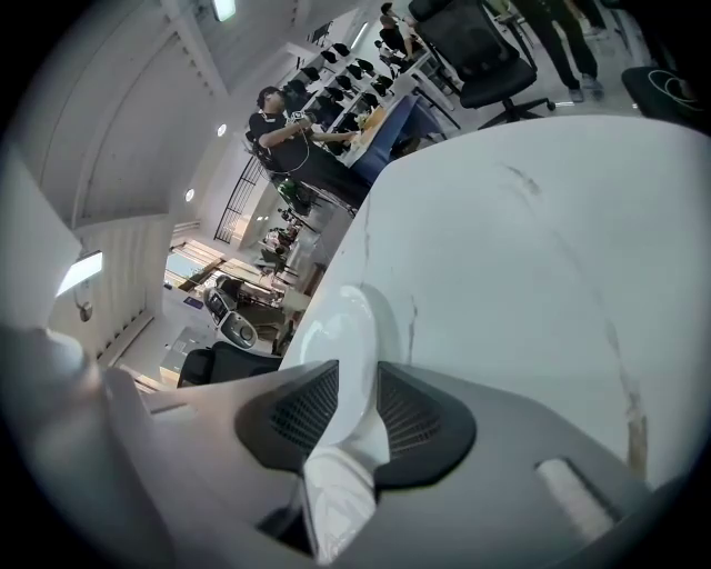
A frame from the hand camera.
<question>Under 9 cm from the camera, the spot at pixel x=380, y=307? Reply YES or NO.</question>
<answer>NO</answer>
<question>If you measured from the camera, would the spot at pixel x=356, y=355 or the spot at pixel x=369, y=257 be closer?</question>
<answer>spot at pixel x=356, y=355</answer>
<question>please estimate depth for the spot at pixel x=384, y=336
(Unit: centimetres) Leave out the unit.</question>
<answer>11.8</answer>
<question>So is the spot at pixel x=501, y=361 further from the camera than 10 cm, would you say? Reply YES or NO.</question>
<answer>NO</answer>
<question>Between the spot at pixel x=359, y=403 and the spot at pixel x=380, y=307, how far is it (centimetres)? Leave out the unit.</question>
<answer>8.0</answer>
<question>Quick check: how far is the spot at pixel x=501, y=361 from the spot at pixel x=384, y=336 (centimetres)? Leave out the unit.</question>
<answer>7.6</answer>
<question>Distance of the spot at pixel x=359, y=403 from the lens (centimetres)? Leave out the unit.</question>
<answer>11.5</answer>
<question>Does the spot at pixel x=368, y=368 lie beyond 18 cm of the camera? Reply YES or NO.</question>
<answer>NO</answer>
